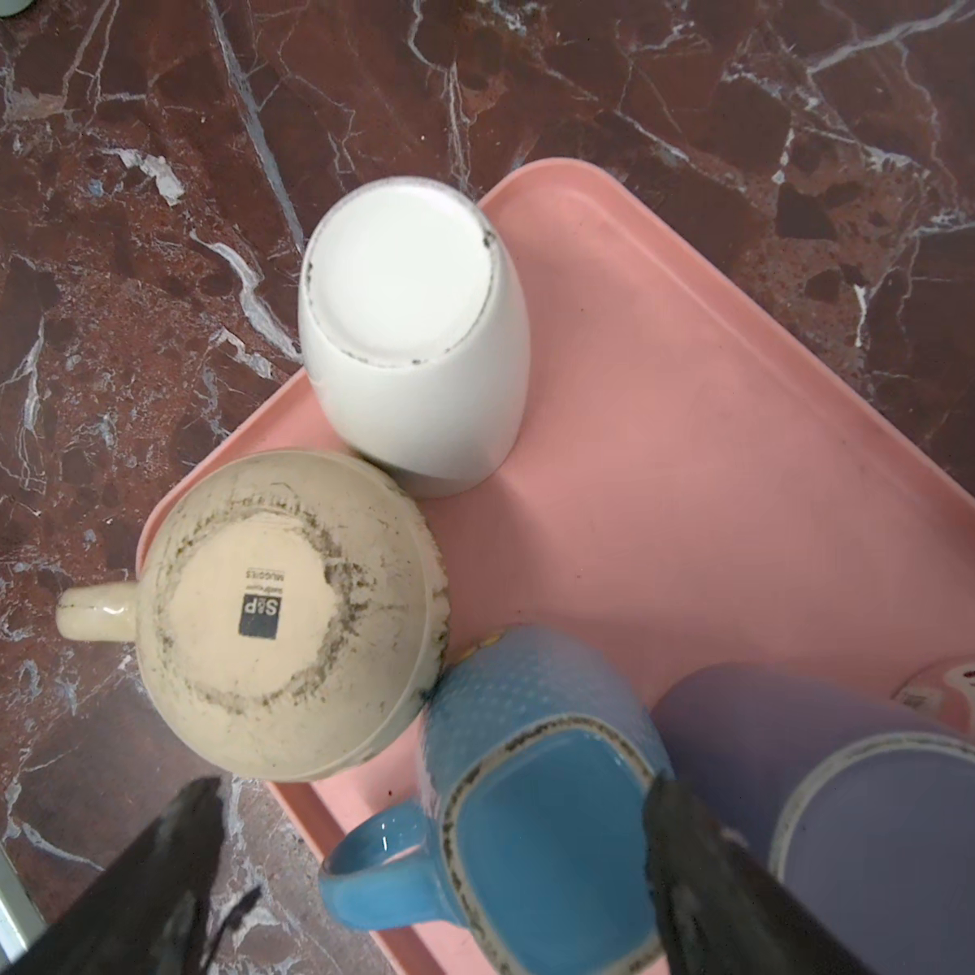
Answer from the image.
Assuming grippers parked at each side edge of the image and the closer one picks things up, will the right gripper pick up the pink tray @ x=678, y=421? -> yes
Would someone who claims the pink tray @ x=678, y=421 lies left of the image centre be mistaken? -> yes
